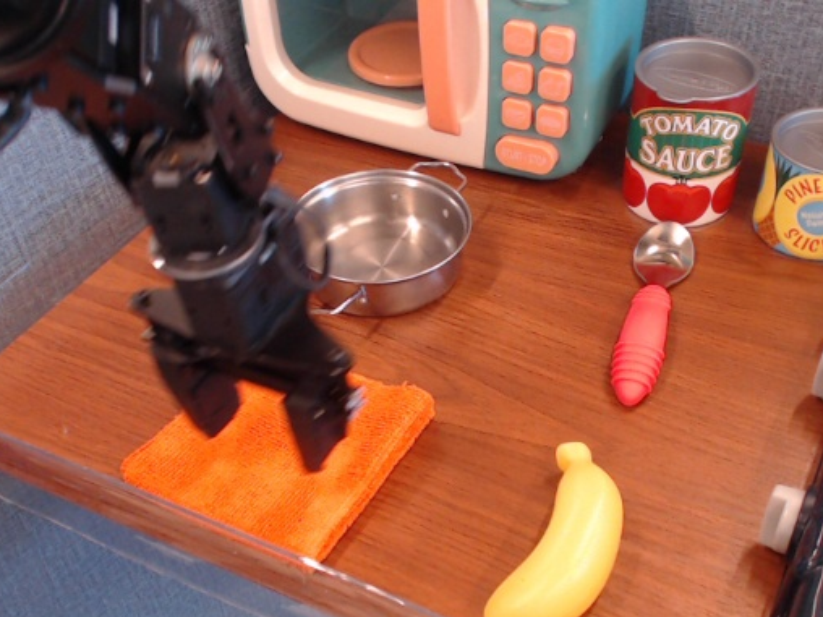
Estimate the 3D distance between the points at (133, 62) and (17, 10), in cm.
4.9
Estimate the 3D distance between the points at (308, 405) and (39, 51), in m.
0.171
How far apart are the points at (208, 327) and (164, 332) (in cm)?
4.0
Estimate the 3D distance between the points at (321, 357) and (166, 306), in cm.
7.3
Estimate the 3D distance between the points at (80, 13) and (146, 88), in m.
0.027
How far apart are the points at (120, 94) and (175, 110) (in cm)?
2.4
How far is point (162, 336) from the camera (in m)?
0.402
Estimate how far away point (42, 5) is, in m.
0.220
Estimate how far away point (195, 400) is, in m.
0.414
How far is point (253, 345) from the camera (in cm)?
37.0
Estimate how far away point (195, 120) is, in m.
0.294
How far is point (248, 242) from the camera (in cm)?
34.4
